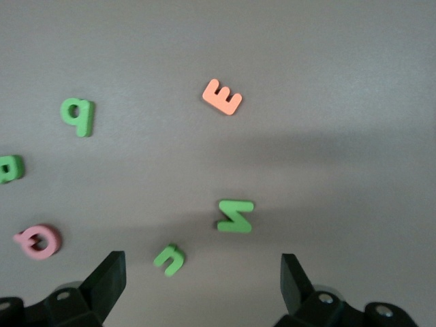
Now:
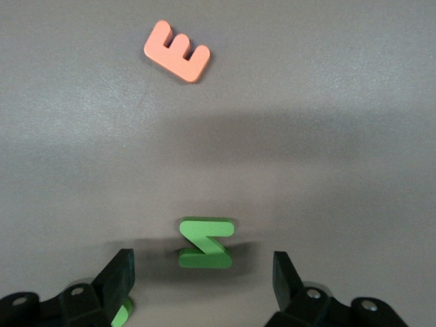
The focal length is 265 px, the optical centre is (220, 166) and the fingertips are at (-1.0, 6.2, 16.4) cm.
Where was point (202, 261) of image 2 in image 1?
[232, 227]
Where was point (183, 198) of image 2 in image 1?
[221, 186]
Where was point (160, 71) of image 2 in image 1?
[210, 107]
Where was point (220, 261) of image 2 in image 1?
[244, 228]
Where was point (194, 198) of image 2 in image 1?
[228, 187]
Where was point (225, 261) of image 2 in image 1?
[247, 227]
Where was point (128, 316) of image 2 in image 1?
[182, 263]
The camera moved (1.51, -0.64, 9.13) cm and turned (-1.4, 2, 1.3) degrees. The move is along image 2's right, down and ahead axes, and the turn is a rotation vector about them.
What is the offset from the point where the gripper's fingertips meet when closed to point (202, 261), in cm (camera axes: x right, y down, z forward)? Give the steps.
Match in image 1: (232, 227)
Lens distortion: small
With the camera's turn undone = (232, 227) rotated by (1.4, -2, -1.3) degrees = (224, 220)
Shift in y = 220 − 261 = -41 px
Pixels from centre = 220 − 166 = 54 px
Depth = (focal length × move down − pixels from centre × move ahead) ÷ shift = (265 × (-0.64) − 54 × 9.13) ÷ (-41) = (-169.6 − 493.02) ÷ (-41) = -662.62 ÷ (-41) = 16.2 cm
Right of the camera = (x − centre x) × depth ÷ focal length = (202 − 220) × 16.2 ÷ 265 = -1.1 cm
Down from the camera = (y − centre y) × depth ÷ focal length = (261 − 166) × 16.2 ÷ 265 = 5.8 cm
From the fingertips = (right, down, depth) − fingertips = (-1.1, 5.8, 16.2) − (-1.0, 6.2, 16.4) = (-0.1, -0.4, -0.2) cm
If I closed now, would that point be between the fingertips? yes
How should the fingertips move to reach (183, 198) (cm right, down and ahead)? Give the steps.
Match in image 1: (221, 186)
Lens distortion: small
With the camera's turn undone = (221, 186) rotated by (1.4, -2, -1.3) degrees = (212, 180)
Shift in x = 212 − 183 = 29 px
Pixels from centre = 212 − 220 = -8 px
Depth = (focal length × move right − pixels from centre × move ahead) ÷ shift = (265 × 1.51 − (-8) × 9.13) ÷ 29 = (400.15 − (-73.04)) ÷ 29 = 473.19 ÷ 29 = 16.3 cm
Right of the camera = (x − centre x) × depth ÷ focal length = (183 − 220) × 16.3 ÷ 265 = -2.3 cm
Down from the camera = (y − centre y) × depth ÷ focal length = (198 − 166) × 16.3 ÷ 265 = 2.0 cm
From the fingertips = (right, down, depth) − fingertips = (-2.3, 2.0, 16.3) − (-1.0, 6.2, 16.4) = (-1.3, -4.2, -0.1) cm
If I closed now, would that point be between the fingertips? no
